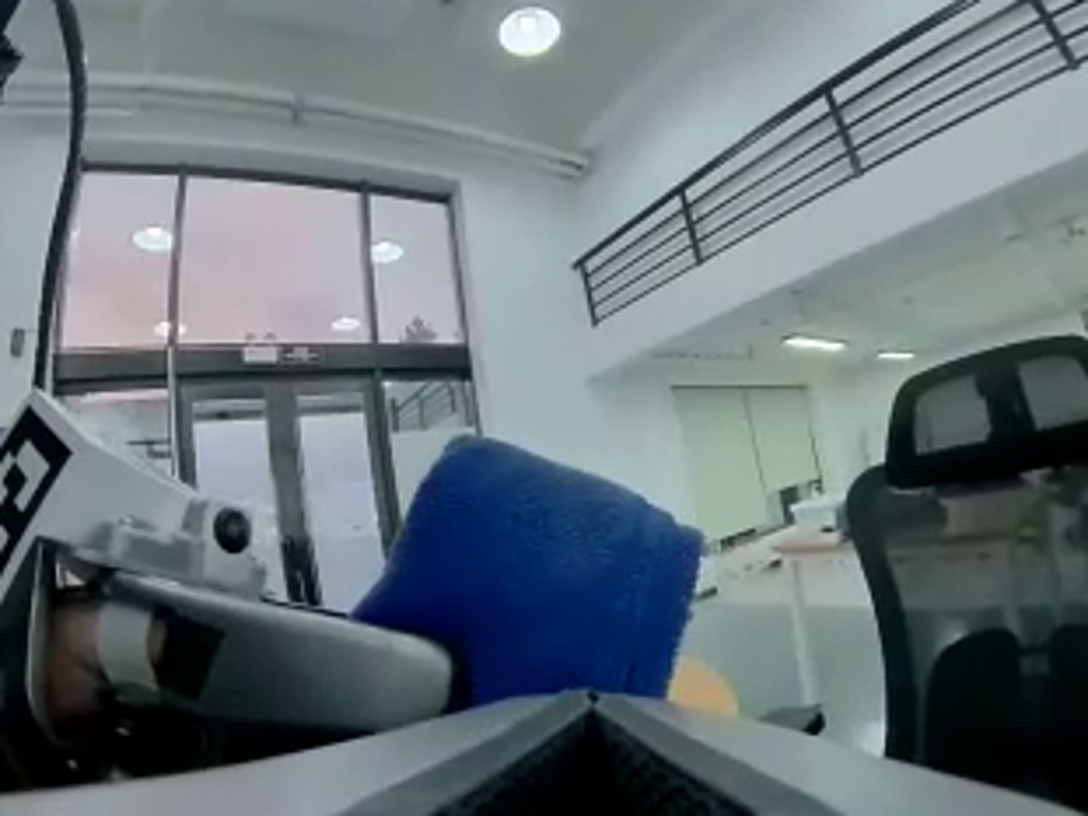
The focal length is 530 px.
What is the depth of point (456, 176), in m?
4.889
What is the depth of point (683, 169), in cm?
444.1
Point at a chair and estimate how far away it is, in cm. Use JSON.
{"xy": [1033, 593], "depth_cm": 57.8}
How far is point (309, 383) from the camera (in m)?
4.246
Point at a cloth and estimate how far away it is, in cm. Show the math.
Pixel: (523, 569)
Opposite edges: (396, 546), (680, 648)
Size in the image = √((680 - 396)² + (648 - 546)²) = 302 px
Actual size ≈ 8.0 cm
Distance from the camera = focal length · actual size / size in the image = 530 · 8.0 / 302 = 14.0 cm
